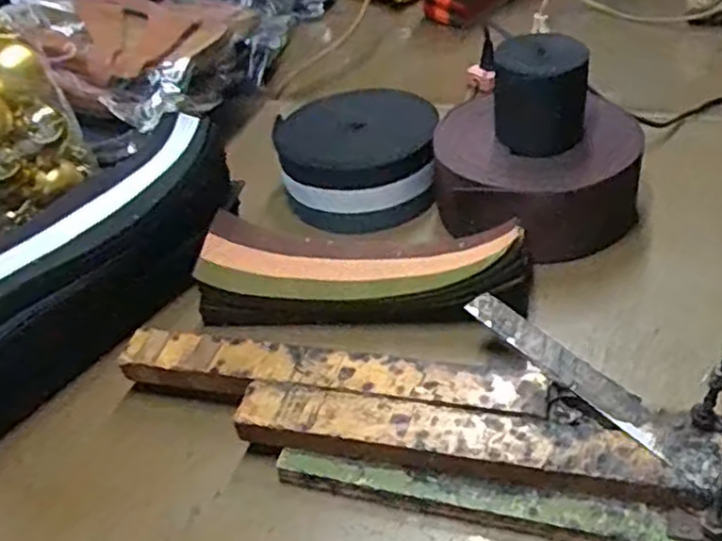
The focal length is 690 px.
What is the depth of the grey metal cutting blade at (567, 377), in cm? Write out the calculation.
Endpoints: (463, 308), (670, 461)
True span ≈ 18.1 cm
Span in pixels = sqrt((670 - 463)^2 + (461 - 308)^2) = 257 px
Depth = focal length * true span / span in pixels = 690 * 18.1 / 257 = 48.6 cm
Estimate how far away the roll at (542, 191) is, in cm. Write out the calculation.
Endpoints: (434, 175), (640, 175)
True span ≈ 19.9 cm
Span in pixels = 640 - 434 = 206 px
Depth = focal length * true span / span in pixels = 690 * 19.9 / 206 = 66.7 cm
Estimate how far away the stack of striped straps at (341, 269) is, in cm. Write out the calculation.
Endpoints: (193, 267), (531, 267)
True span ≈ 28.8 cm
Span in pixels = 531 - 193 = 338 px
Depth = focal length * true span / span in pixels = 690 * 28.8 / 338 = 58.8 cm
